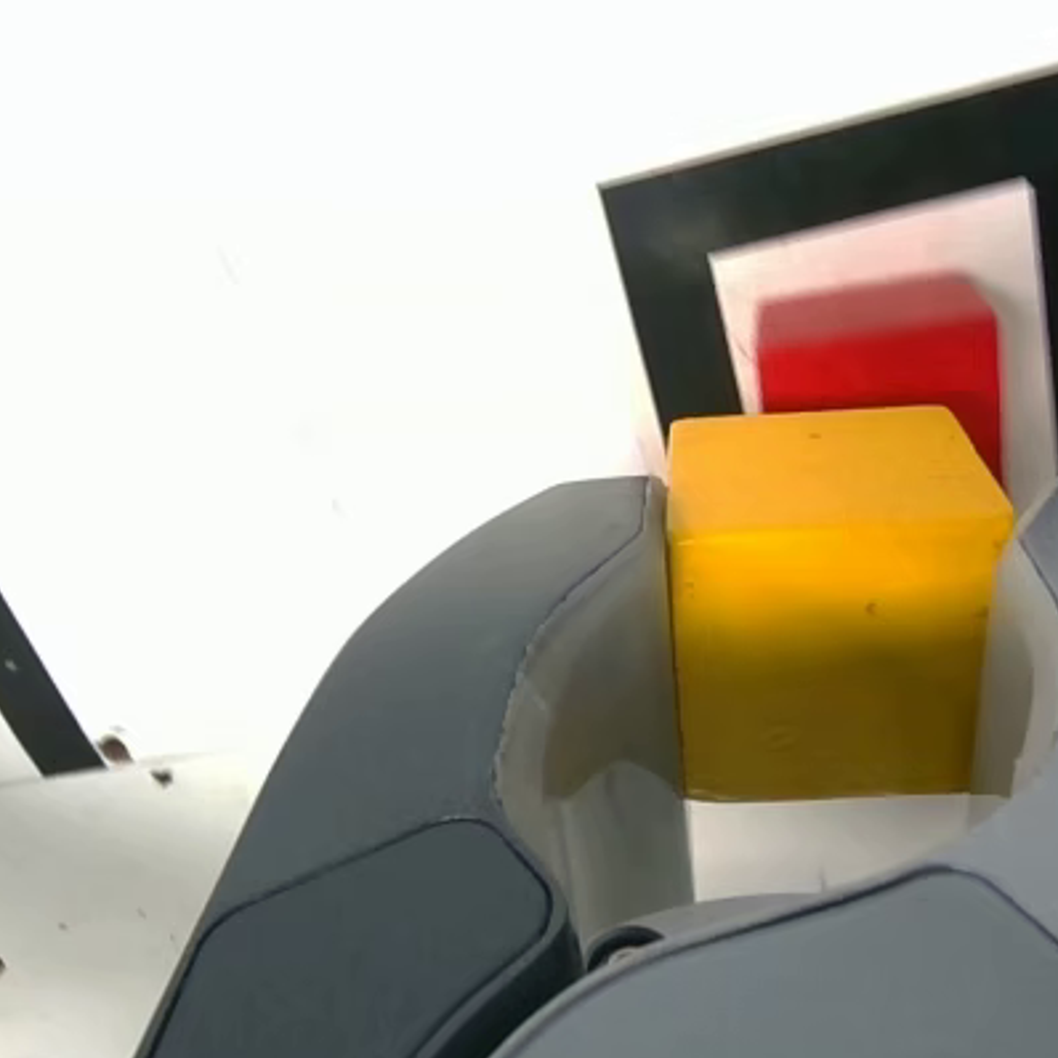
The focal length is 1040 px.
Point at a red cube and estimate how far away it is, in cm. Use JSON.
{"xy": [913, 341], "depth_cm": 17.0}
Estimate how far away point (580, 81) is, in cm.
19.1
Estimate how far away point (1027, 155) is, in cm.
19.0
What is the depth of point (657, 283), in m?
0.206
